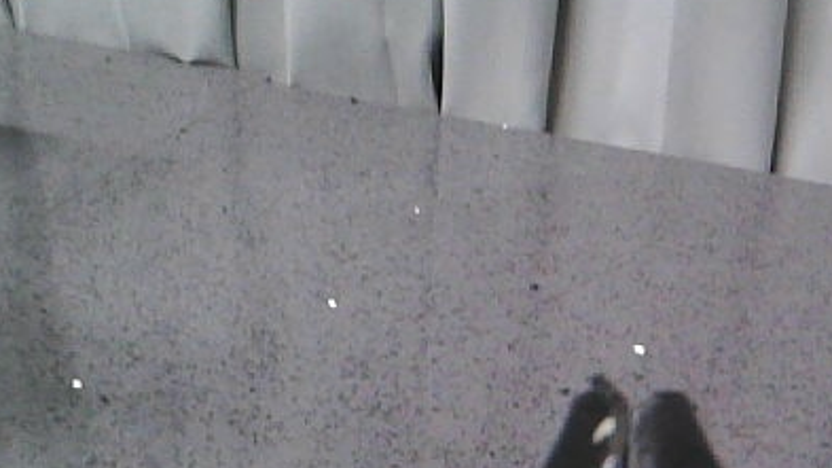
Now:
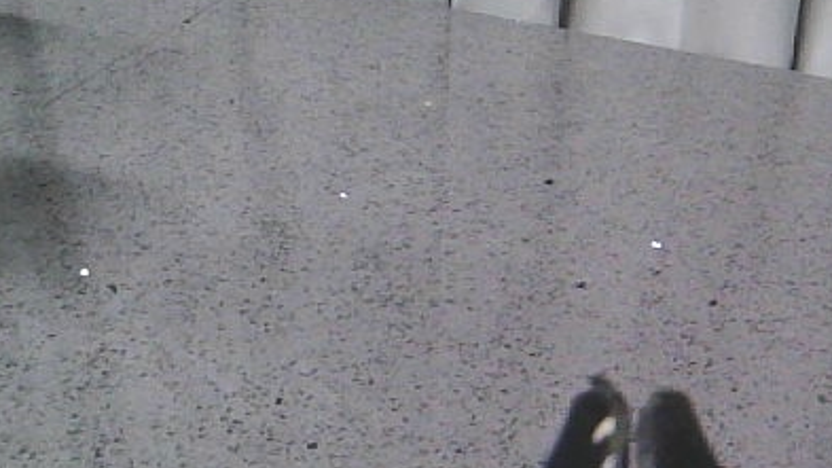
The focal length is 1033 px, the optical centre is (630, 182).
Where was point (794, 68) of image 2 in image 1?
[773, 172]
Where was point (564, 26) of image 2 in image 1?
[549, 132]
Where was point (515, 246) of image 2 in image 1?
[500, 352]
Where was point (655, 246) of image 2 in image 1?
[637, 351]
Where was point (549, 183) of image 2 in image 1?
[534, 288]
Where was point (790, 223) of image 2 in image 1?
[770, 326]
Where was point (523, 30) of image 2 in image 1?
[510, 136]
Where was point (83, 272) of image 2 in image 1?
[76, 383]
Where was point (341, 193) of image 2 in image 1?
[330, 301]
